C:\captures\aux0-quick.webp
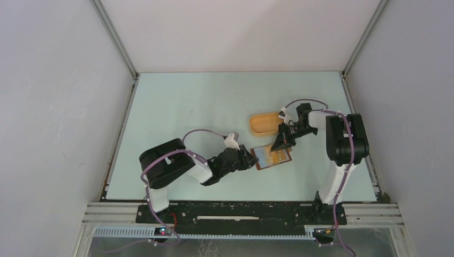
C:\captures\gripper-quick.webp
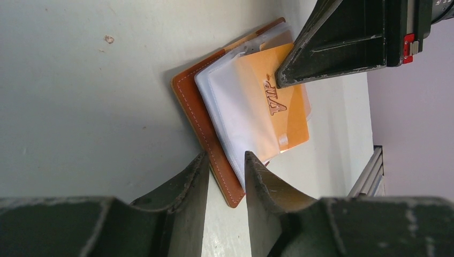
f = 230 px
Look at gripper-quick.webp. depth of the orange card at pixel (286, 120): 8 in.
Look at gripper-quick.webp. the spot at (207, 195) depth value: 6 in.
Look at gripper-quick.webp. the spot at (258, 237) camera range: 3 in.
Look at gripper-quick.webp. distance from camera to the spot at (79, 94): 4 in.
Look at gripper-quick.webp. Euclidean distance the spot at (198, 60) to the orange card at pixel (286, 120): 4 in.
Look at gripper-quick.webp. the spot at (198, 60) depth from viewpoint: 6 in.
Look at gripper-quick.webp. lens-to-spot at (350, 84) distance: 16 in.
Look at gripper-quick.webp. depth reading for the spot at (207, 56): 6 in.
